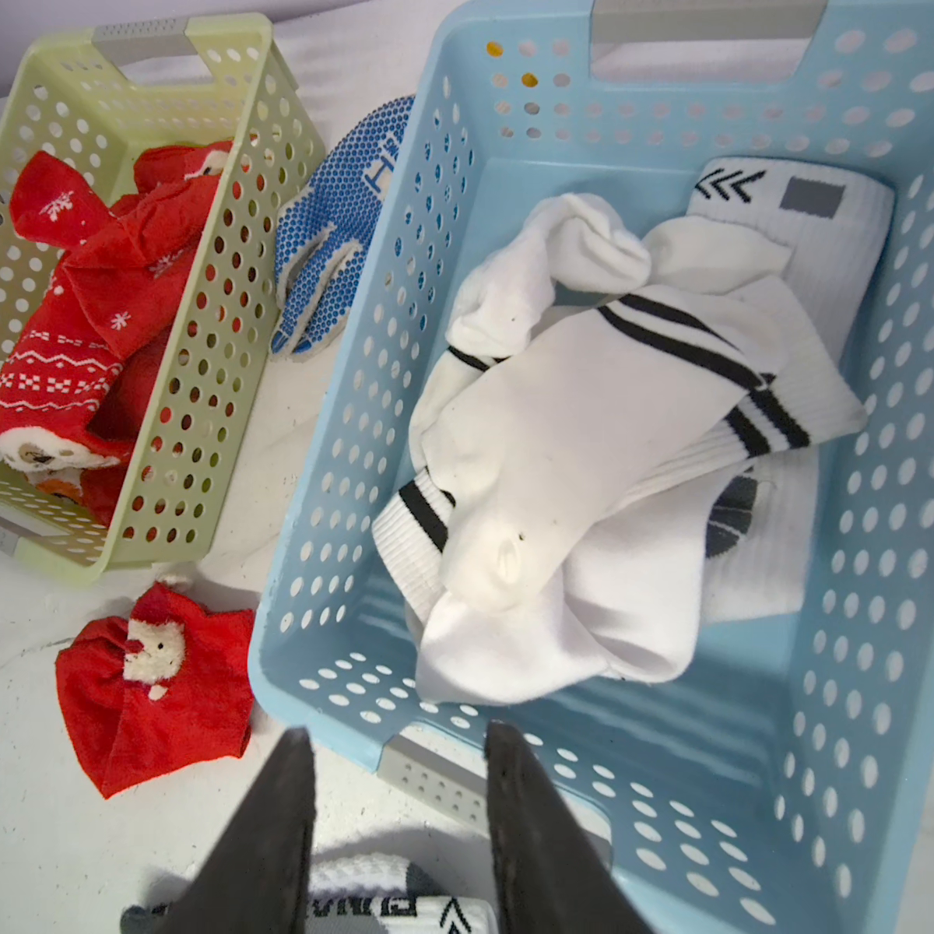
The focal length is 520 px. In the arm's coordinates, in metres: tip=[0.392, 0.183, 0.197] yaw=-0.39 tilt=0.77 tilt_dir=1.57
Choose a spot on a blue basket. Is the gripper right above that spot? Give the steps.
Blue basket: at (753, 773)
Going straight down, the gripper lands at: (500, 672)
Offset right in the picture: about 0.094 m
Offset up in the picture: about -0.038 m
Picture right, in the arm's axes = (cos(yaw), sin(yaw)) = (cos(-0.39), sin(-0.39)) = (0.925, -0.380)
Picture up, in the arm's axes = (-sin(yaw), cos(yaw)) = (0.380, 0.925)
Move = offset right * picture right + offset up * picture up = 0.094 * (0.925, -0.380) + (-0.038) * (0.380, 0.925) = (0.073, -0.071) m
Goal = tip + move = (0.392, 0.183) + (0.073, -0.071) = (0.465, 0.112) m
Length of the move = sqrt(0.073^2 + (-0.071)^2) = 0.102 m
Lined up (within 0.02 m)? 0.102 >= 0.02, so no
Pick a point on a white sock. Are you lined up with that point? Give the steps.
White sock: at (551, 436)
Going straight down, the gripper lands at: (500, 672)
Offset right in the picture: about 0.025 m
Offset up in the picture: about 0.082 m
Picture right, in the arm's axes = (cos(yaw), sin(yaw)) = (cos(-0.39), sin(-0.39)) = (0.925, -0.380)
Picture up, in the arm's axes = (-sin(yaw), cos(yaw)) = (0.380, 0.925)
Move = offset right * picture right + offset up * picture up = 0.025 * (0.925, -0.380) + 0.082 * (0.380, 0.925) = (0.054, 0.066) m
Goal = tip + move = (0.392, 0.183) + (0.054, 0.066) = (0.446, 0.249) m
Length of the move = sqrt(0.054^2 + 0.066^2) = 0.085 m
Lined up (within 0.02 m)? 0.085 >= 0.02, so no
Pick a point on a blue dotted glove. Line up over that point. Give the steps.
Blue dotted glove: at (328, 222)
Going straight down, the gripper lands at: (500, 672)
Offset right in the picture: about -0.104 m
Offset up in the picture: about 0.238 m
Picture right, in the arm's axes = (cos(yaw), sin(yaw)) = (cos(-0.39), sin(-0.39)) = (0.925, -0.380)
Picture up, in the arm's axes = (-sin(yaw), cos(yaw)) = (0.380, 0.925)
Move = offset right * picture right + offset up * picture up = -0.104 * (0.925, -0.380) + 0.238 * (0.380, 0.925) = (-0.006, 0.260) m
Goal = tip + move = (0.392, 0.183) + (-0.006, 0.260) = (0.386, 0.443) m
Length of the move = sqrt((-0.006)^2 + 0.260^2) = 0.260 m
Lined up already (within 0.02 m)? 0.260 >= 0.02, so no
